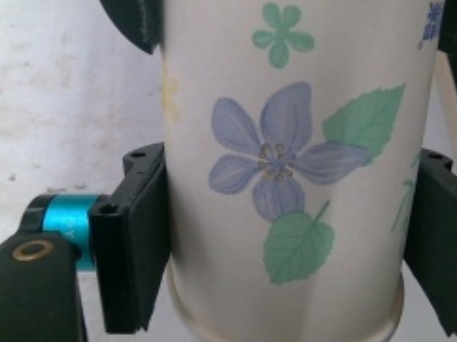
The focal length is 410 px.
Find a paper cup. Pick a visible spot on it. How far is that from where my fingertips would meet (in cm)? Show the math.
Where the fingertips would meet: at (280, 195), depth ~ 11.4 cm
Paper cup: at (303, 21), depth ~ 5.5 cm
Forward = object depth - fingertip depth = 5.5 - 11.4 = -5.9 cm
Right of the fingertips ~ -0.2 cm
Down from the fingertips ~ -2.7 cm
Total distance = sqrt(forward**2 + right**2 + down**2) = sqrt((-5.9)**2 + (-0.2)**2 + (-2.7)**2) = 6.5 cm
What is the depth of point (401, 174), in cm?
6.8
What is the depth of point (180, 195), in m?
0.073
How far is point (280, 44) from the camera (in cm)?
5.6
